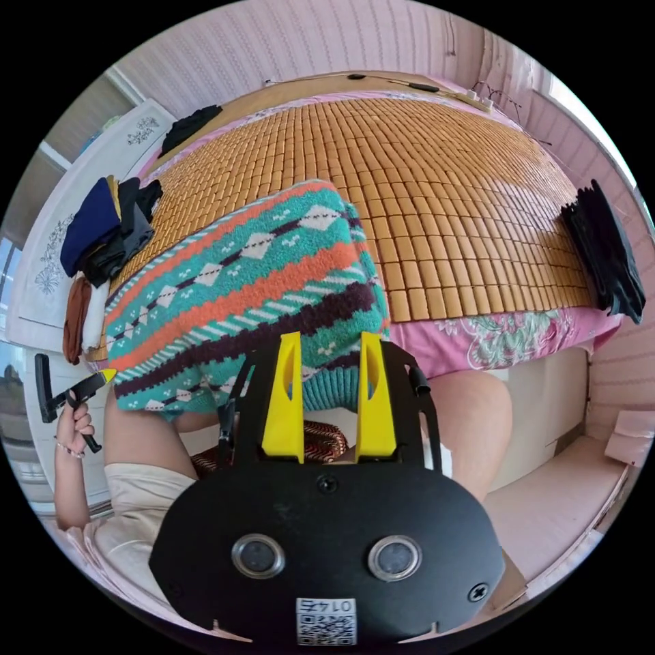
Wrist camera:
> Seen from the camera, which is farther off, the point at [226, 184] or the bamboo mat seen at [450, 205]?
the point at [226, 184]
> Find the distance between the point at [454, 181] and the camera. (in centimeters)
23.7 cm
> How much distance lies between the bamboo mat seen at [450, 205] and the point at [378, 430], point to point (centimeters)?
34.3 cm
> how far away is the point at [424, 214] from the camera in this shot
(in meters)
0.232 m
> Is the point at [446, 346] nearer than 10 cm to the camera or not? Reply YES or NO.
NO
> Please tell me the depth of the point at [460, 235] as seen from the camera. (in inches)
8.7 in
